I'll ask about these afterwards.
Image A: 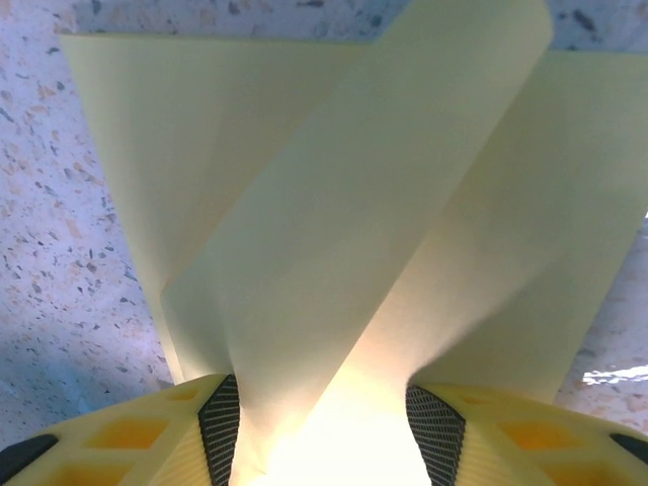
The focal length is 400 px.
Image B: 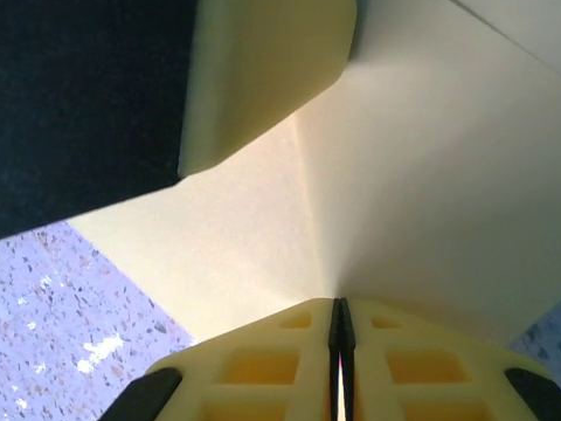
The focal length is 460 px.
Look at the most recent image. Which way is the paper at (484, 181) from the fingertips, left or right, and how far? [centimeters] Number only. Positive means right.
+2.5
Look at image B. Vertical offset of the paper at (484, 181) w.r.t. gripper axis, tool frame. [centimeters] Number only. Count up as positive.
+3.3
